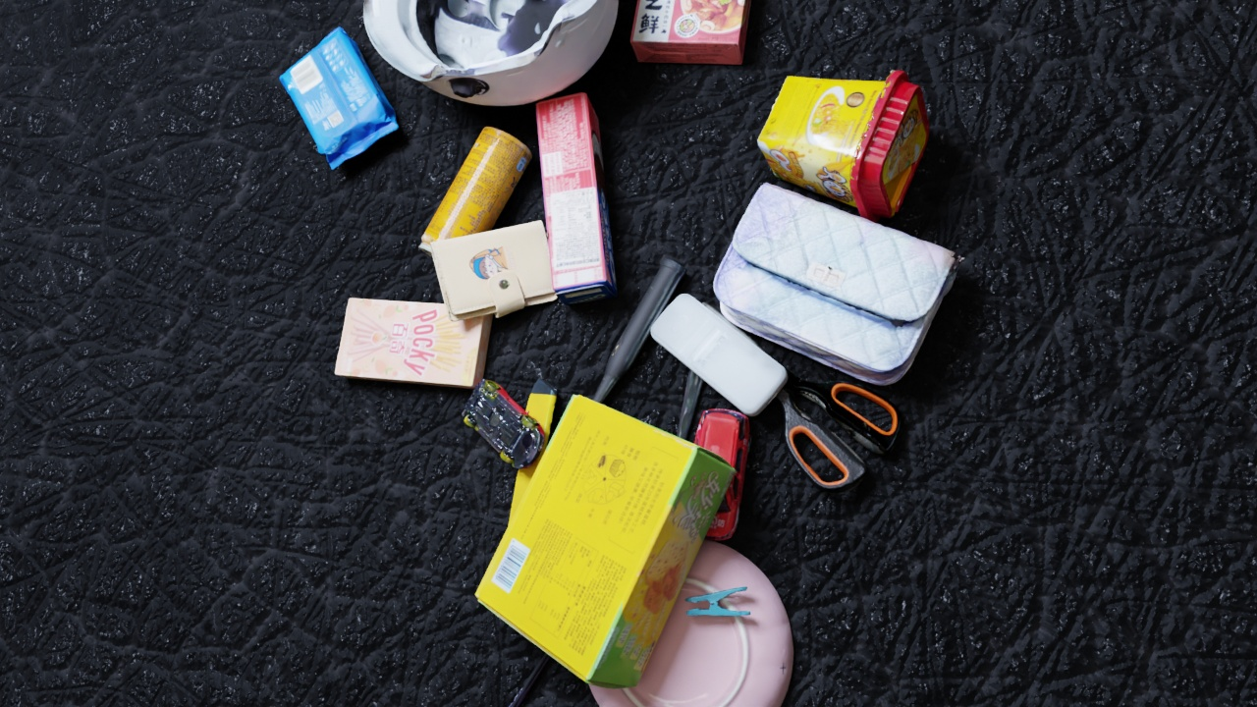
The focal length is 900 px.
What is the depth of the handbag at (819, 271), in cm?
81.6
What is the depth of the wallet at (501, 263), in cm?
89.9
